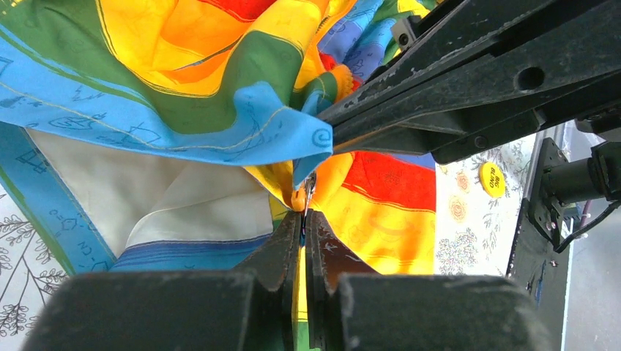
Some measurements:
farther from camera: pixel (420, 232) than pixel (574, 286)? Return a boolean.
Answer:
false
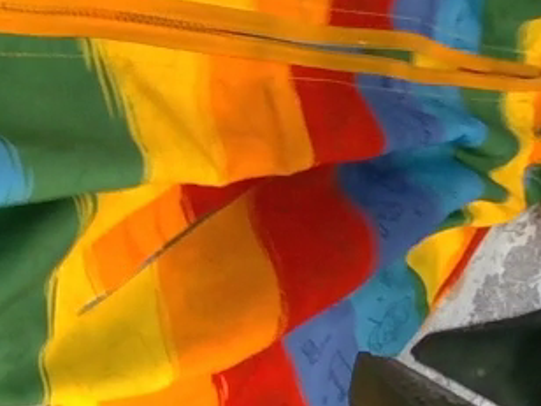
farther from camera: pixel (454, 104) than pixel (158, 171)? Return a boolean.
Answer:
true
